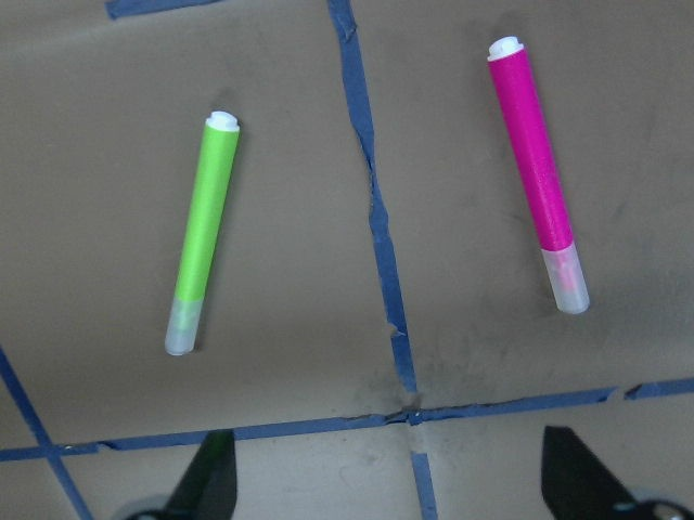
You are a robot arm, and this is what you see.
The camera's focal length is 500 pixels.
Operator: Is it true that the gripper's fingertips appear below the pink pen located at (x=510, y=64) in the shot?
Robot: Yes.
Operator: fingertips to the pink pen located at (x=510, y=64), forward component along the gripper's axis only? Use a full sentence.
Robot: The fingertips would come level with the pink pen after a forward move of 2.4 in.
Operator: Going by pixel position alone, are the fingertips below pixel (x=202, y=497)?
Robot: No.
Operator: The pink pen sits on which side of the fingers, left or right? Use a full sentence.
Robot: Horizontally, the pink pen is offset from the gripper to the right.
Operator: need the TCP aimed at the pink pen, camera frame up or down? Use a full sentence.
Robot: In the wrist camera frame, the gripper points at the pink pen by going up.
